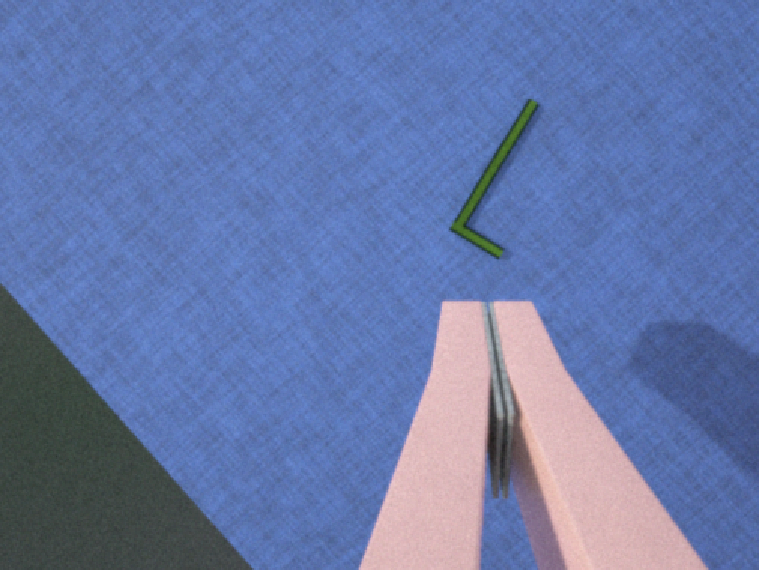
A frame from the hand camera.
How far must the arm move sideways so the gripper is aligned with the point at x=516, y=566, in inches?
right by 0.6 in
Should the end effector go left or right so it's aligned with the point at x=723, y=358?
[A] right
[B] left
A
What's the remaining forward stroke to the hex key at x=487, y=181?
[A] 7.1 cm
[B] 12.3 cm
A
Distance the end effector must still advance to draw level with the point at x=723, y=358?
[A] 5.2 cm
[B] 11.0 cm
A
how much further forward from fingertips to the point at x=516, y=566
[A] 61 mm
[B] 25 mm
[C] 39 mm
B
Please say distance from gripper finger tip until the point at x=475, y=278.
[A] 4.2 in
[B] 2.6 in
B
